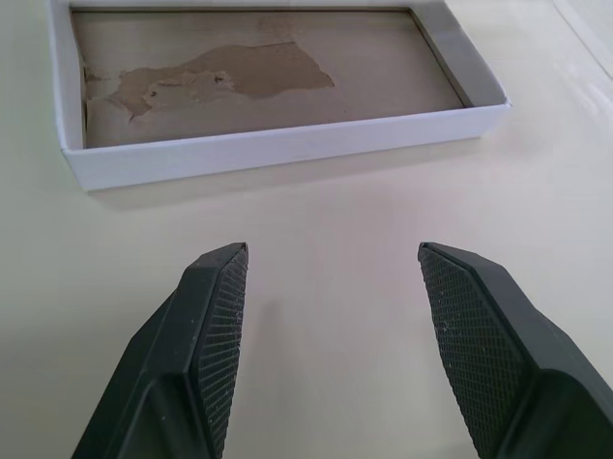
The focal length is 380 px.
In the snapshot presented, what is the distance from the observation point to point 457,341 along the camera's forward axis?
3.09 inches

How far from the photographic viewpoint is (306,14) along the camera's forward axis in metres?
0.208

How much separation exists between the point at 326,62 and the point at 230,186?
91 mm

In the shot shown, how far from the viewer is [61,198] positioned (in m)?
0.129

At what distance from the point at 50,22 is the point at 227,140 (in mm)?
86

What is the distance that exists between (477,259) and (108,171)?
11.7 cm

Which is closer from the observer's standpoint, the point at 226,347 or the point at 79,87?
the point at 226,347

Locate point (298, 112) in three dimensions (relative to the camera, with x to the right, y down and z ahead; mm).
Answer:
(-4, -53, 172)

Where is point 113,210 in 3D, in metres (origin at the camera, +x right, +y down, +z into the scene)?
(-0.068, -0.007, 0.132)

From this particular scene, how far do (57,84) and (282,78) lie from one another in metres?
0.094

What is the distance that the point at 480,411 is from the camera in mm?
70

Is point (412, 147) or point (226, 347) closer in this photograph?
point (226, 347)

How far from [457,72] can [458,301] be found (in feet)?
0.556

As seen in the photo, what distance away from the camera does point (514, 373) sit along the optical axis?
60 mm

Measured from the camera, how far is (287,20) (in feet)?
0.662

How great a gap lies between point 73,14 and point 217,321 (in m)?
0.176

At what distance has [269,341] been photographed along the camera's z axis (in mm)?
116

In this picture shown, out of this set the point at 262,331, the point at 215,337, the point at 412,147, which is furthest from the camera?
the point at 412,147

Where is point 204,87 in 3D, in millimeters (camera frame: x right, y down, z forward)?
(-45, -62, 166)

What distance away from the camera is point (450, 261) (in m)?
0.084

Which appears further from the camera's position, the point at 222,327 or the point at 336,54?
the point at 336,54

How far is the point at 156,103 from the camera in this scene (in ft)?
0.508

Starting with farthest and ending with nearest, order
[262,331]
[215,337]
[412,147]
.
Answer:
[412,147] → [262,331] → [215,337]
